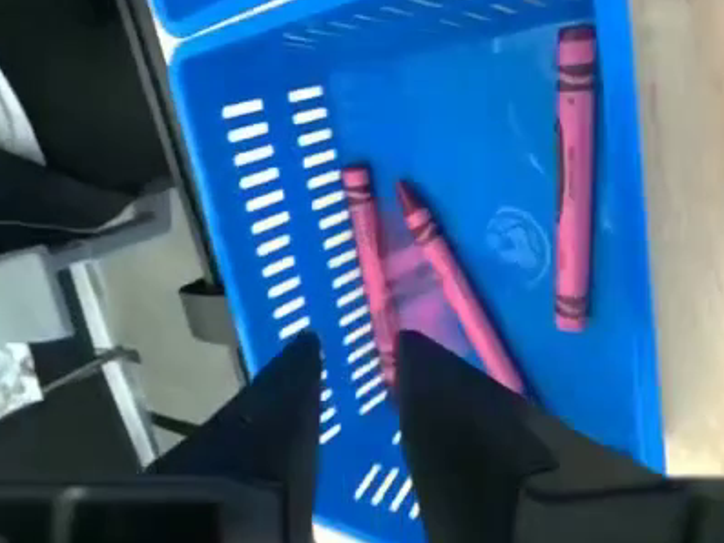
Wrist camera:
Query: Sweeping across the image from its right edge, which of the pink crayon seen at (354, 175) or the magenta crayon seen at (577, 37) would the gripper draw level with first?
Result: the magenta crayon
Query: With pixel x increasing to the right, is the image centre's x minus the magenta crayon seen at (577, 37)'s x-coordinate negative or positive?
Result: negative
